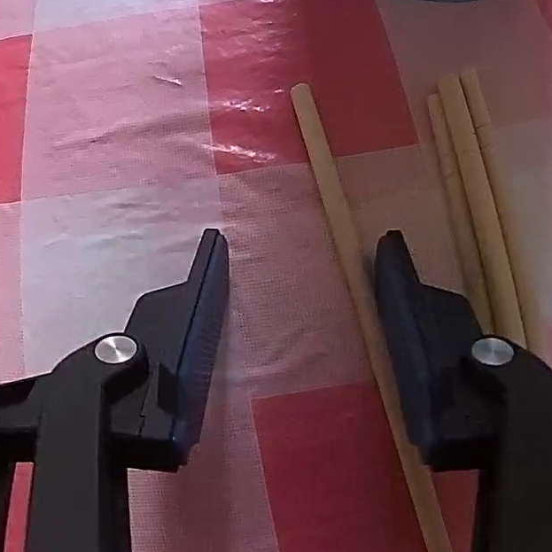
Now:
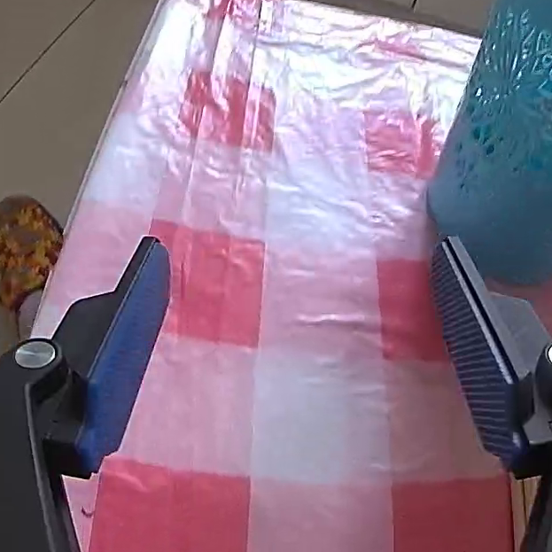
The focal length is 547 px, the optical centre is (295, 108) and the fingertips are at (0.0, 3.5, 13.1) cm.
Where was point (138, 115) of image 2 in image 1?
out of view
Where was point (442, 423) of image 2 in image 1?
[327, 275]
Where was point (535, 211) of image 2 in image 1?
out of view
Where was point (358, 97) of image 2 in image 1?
out of view
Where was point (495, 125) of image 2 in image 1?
out of view
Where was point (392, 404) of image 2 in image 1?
[238, 255]
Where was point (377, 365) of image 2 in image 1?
[206, 189]
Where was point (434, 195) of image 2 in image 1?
out of view
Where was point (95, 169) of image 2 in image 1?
out of view
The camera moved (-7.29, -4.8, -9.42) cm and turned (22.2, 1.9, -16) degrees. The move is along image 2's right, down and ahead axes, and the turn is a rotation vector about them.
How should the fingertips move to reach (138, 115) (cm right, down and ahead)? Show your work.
Same point in image 1: out of view, so can't triangulate
Depth by eye ≈ 28.4 cm
Right of the camera ≈ -8.4 cm
Down from the camera ≈ 0.4 cm
From the fingertips = (right, down, depth) - fingertips = (-8.4, 0.4, 28.4) - (0.0, 3.5, 13.1) = (-8.4, -3.1, 15.3) cm
Between the fingers? no
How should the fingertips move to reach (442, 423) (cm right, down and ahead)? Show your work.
Same point in image 1: (327, 275)
Lens distortion: too large to triangulate
Depth by eye ≈ 19.6 cm
Right of the camera ≈ 6.1 cm
Down from the camera ≈ 13.2 cm
From the fingertips = (right, down, depth) - fingertips = (6.1, 13.2, 19.6) - (0.0, 3.5, 13.1) = (6.1, 9.7, 6.5) cm
Between the fingers? no
